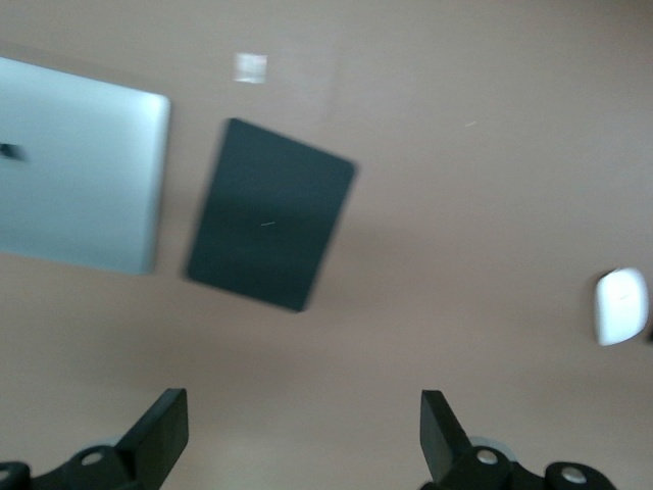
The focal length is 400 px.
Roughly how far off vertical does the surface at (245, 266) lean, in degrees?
90
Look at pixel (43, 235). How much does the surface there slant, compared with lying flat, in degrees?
2
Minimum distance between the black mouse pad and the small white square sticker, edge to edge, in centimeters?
4.0
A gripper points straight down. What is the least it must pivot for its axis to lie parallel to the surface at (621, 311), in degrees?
89
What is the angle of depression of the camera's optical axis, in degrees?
74
